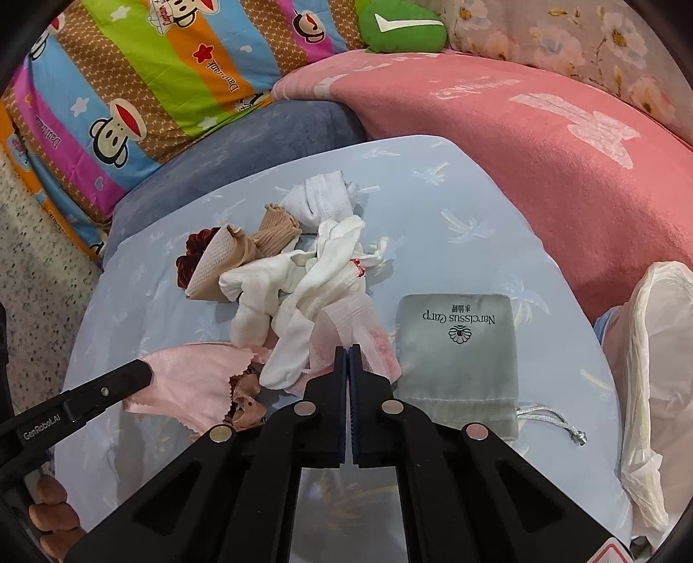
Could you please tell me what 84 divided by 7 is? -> It is 12.
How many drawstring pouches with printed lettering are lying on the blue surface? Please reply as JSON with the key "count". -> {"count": 1}
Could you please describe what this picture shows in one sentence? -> A black gripper reaches over a light blue cloth-covered surface holding a pile of small fabric items and a grey drawstring pouch, with colourful cartoon-monkey fabric and pink bedding behind.
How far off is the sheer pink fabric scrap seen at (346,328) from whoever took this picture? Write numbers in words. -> One hundred thirty-five millimetres.
